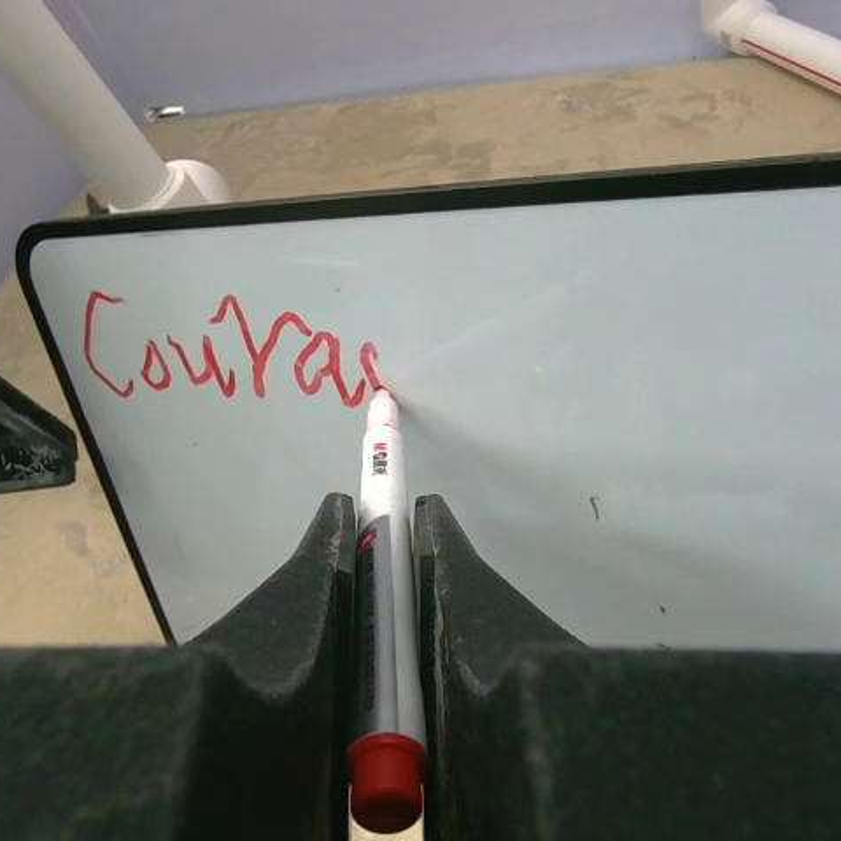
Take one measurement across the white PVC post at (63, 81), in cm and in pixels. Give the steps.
Actual size ≈ 2.2 cm
Opposite edges: (35, 107), (86, 62)
Size in the image = √((86 - 35)² + (107 - 62)²) = 68 px
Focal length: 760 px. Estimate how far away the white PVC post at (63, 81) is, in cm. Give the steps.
Depth = focal length × actual size / size in the image = 760 × 2.2 / 68 = 24.6 cm
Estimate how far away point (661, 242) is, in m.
0.16
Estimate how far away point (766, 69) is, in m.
0.49
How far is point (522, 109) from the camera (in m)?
0.57
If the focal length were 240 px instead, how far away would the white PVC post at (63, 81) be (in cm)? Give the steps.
Depth = focal length × actual size / size in the image = 240 × 2.2 / 68 = 7.8 cm
